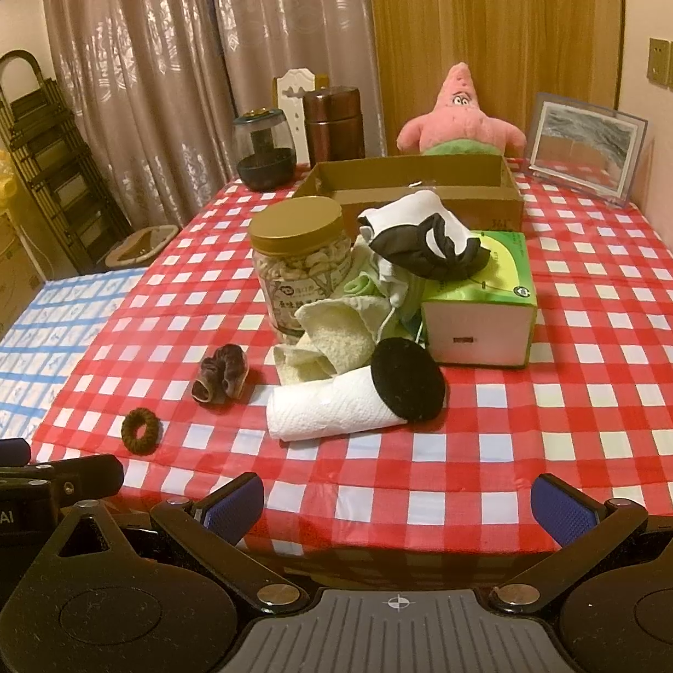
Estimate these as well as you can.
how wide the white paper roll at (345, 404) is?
5 cm
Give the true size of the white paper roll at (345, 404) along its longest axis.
10 cm
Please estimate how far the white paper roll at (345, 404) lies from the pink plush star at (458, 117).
57 cm
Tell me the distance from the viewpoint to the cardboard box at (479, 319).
34 cm
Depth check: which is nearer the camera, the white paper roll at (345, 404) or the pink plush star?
The white paper roll
